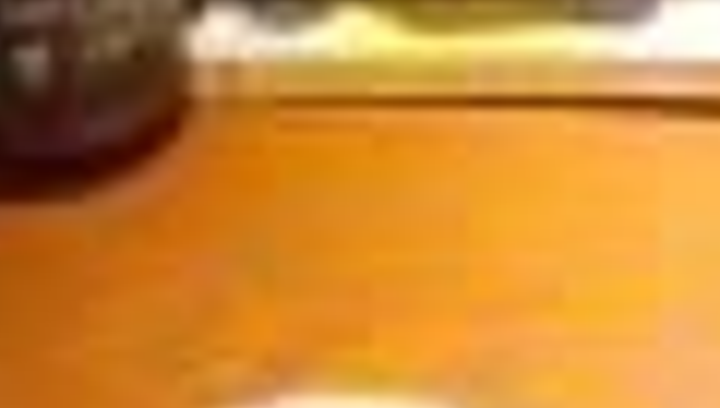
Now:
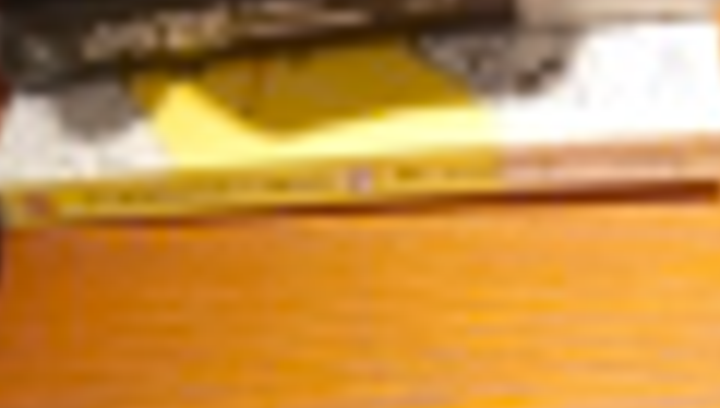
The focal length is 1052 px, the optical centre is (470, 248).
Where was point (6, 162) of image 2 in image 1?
[207, 37]
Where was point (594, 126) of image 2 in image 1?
[672, 48]
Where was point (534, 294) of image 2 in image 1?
[619, 160]
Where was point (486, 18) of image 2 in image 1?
out of view
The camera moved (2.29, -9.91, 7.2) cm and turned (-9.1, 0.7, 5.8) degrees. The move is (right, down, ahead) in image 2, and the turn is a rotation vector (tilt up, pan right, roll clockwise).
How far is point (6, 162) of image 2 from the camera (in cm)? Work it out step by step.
In image 1: (207, 37)
Lens distortion: too large to triangulate
Estimated depth ~ 28.8 cm
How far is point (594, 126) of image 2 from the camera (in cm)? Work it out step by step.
In image 1: (672, 48)
Lens distortion: small
Without the rotation = (672, 48) rotated by (9.1, -0.7, -5.8) degrees = (637, -151)
Parallax in y = -151 - 126 = -277 px
Pixels from centre = -151 - 248 = -399 px
Depth = (focal length * move down - pixels from centre * move ahead) / parallax = (1052 * (-9.91) - (-399) * 7.2) / (-277) = (-10425.32 - (-2872.8)) / (-277) = -7552.52 / (-277) = 27.3 cm
